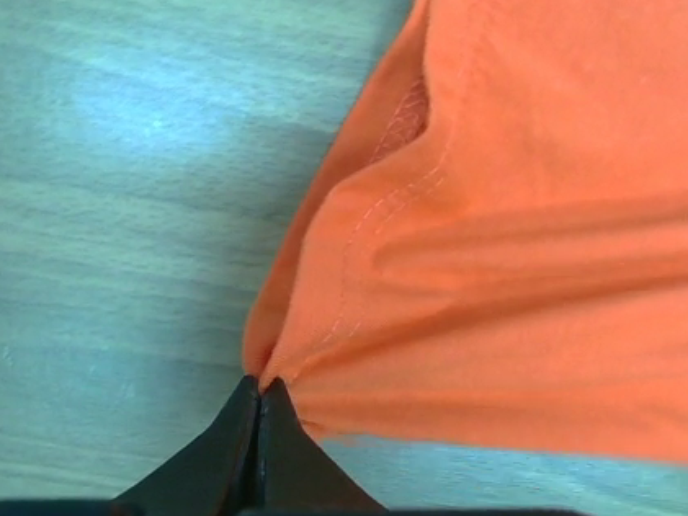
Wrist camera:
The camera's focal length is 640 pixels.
how far away is the cloth at (579,239) from the camera in this shot -> around 7.6 inches
Please compute the straight-line distance between the cloth at (579,239) and the point at (435,281). -> around 1.7 inches
distance camera the point at (420,345) -> around 7.3 inches
How much distance separates the camera from the point at (185,412)? -> around 7.0 inches
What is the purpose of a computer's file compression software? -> It reduces the size of files so that they take up less storage space and can be transferred more quickly.
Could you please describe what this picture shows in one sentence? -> A dark gripper pinches the corner of a stitched orange fabric item lying on a pale, bluish-green wood-grain surface.
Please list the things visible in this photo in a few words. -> Orange fabric, dark gripper jaws, pale wood-grain surface
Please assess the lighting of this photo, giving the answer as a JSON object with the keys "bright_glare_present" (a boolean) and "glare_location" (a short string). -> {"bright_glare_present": true, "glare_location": "upper left"}
